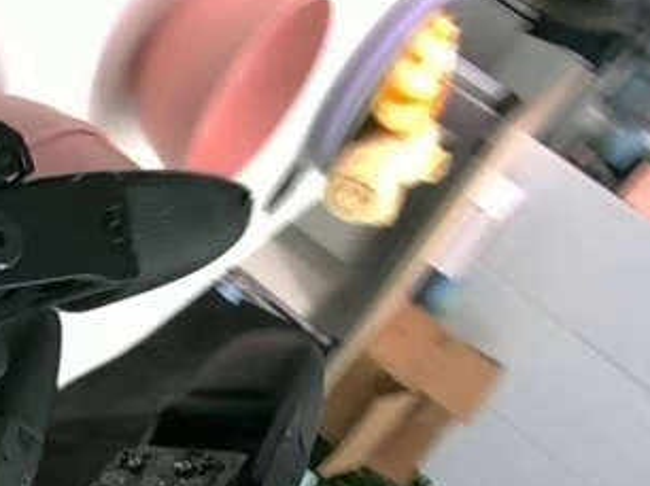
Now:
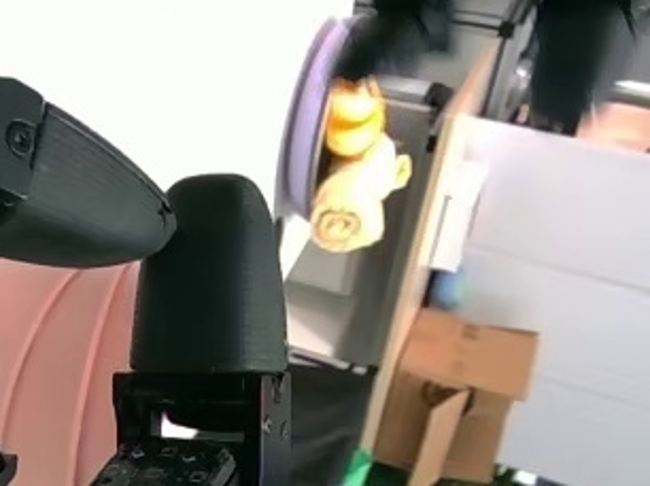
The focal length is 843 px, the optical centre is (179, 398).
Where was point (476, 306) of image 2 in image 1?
[460, 320]
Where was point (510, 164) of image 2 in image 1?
[549, 198]
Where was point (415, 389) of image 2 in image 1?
[373, 377]
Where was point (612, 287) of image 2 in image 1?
[590, 352]
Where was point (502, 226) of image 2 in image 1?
[515, 254]
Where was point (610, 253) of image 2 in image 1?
[602, 320]
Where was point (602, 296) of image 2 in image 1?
[577, 356]
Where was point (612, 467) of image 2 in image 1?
out of view
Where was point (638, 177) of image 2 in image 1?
out of view
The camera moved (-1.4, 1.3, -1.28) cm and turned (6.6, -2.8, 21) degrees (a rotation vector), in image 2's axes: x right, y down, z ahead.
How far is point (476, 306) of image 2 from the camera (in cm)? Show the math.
Same point in image 1: (460, 320)
Lens distortion: small
With the camera's turn undone = (460, 320) rotated by (-6.6, 2.8, -21) degrees = (473, 311)
Disparity in y = 311 - 306 = 5 px, too small to triangulate
Estimated depth ≈ 174.8 cm
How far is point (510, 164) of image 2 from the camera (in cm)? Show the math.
Same point in image 1: (549, 198)
Lens distortion: small
With the camera's turn undone = (549, 198) rotated by (-6.6, 2.8, -21) degrees = (508, 169)
Disparity in y = 169 - 164 = 5 px, too small to triangulate
Estimated depth ≈ 159.2 cm
